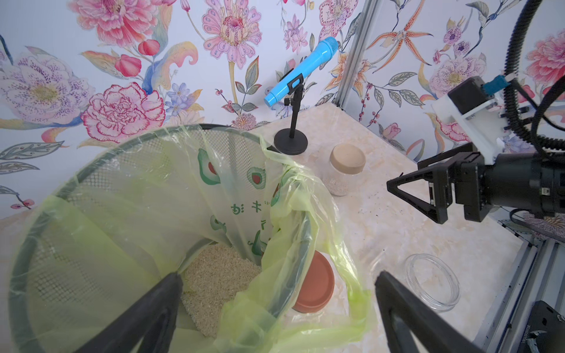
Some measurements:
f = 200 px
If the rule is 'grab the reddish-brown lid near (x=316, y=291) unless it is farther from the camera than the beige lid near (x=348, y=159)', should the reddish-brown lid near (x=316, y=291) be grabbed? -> yes
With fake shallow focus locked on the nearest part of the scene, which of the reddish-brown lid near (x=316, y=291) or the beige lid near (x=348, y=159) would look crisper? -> the reddish-brown lid
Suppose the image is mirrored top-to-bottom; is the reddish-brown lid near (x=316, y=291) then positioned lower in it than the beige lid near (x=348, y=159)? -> no
